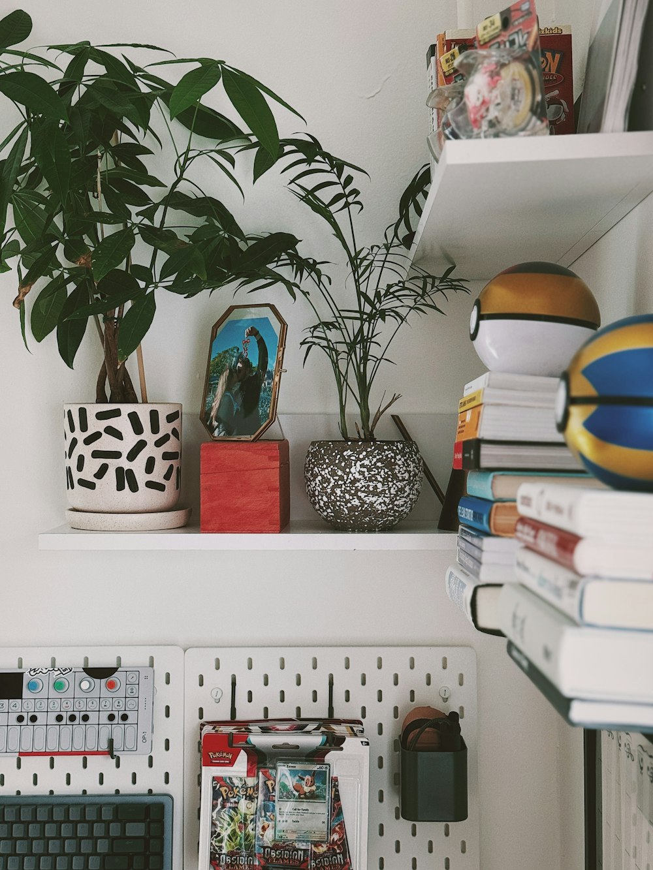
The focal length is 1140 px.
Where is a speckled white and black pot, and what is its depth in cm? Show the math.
Pixel: (123, 457)
Edge pixels: (65, 455), (180, 459)
Size in pixels = sqrt((180 - 65)^2 + (459 - 455)^2) = 115 px
Physical size: about 12.8 cm
Depth = focal length * physical size / size in pixels = 1140 * 12.8 / 115 = 126.9 cm
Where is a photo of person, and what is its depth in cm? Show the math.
Pixel: (243, 371)
Edge pixels: (231, 438), (255, 305)
Size in pixels = sqrt((255 - 231)^2 + (438 - 305)^2) = 135 px
Physical size: about 15.4 cm
Depth = focal length * physical size / size in pixels = 1140 * 15.4 / 135 = 130.0 cm
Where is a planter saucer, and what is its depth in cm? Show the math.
Pixel: (127, 520)
Edge pixels: (66, 521), (188, 519)
Size in pixels = sqrt((188 - 66)^2 + (521 - 519)^2) = 122 px
Physical size: about 13.6 cm
Depth = focal length * physical size / size in pixels = 1140 * 13.6 / 122 = 127.1 cm
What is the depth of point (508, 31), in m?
0.989
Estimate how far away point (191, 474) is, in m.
1.405
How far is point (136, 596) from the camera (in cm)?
141.5
